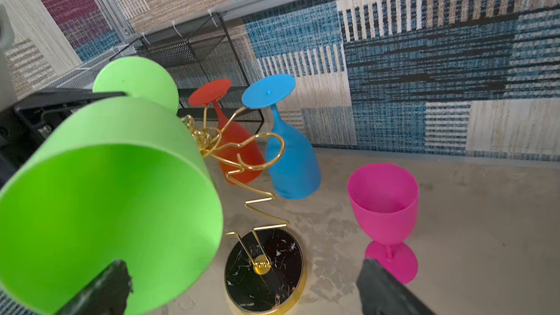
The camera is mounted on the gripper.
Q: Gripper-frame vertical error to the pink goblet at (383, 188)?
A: For the arm to point straight at the pink goblet at (383, 188), its up/down shift in the gripper's frame is 14.7 centimeters down.
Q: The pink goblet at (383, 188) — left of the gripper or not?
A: No
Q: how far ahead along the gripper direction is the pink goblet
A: The forward distance from the fingertips along the gripper's pointing direction to the pink goblet is 23.4 centimeters.
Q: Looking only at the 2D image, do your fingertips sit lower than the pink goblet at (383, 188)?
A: Yes.
